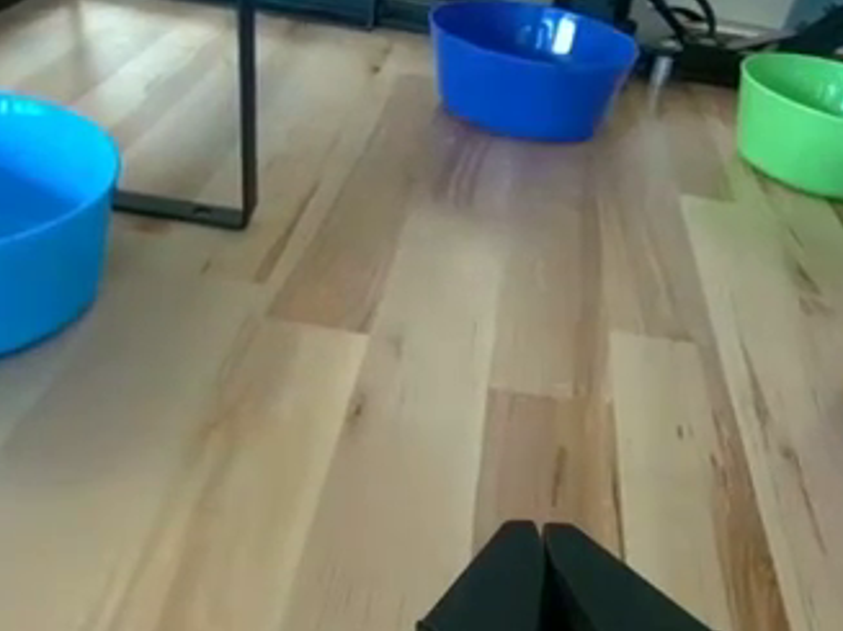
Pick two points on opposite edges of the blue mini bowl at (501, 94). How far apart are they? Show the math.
Physical size ≈ 9.9 cm
Edges: (437, 53), (616, 88)
Size in pixels = √((616 − 437)² + (88 − 53)²) = 182 px
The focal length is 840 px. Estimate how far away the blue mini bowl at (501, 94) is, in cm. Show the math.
Depth = focal length × physical size / size in pixels = 840 × 9.9 / 182 = 45.7 cm
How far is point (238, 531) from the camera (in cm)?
22.0
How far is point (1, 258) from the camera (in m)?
0.234
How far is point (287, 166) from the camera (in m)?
0.396
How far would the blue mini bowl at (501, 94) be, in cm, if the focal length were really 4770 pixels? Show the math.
Depth = focal length × physical size / size in pixels = 4770 × 9.9 / 182 = 259.5 cm
